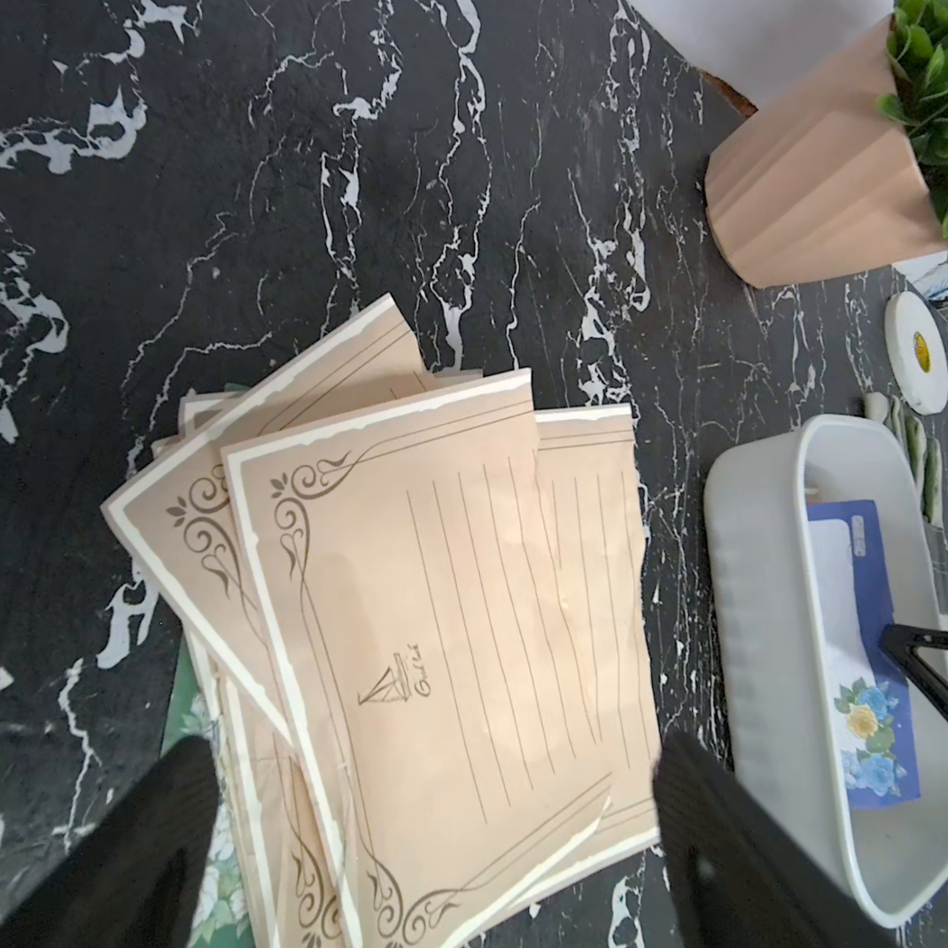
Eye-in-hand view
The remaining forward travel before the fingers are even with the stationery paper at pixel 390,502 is 5 inches.
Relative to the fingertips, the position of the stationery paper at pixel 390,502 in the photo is higher.
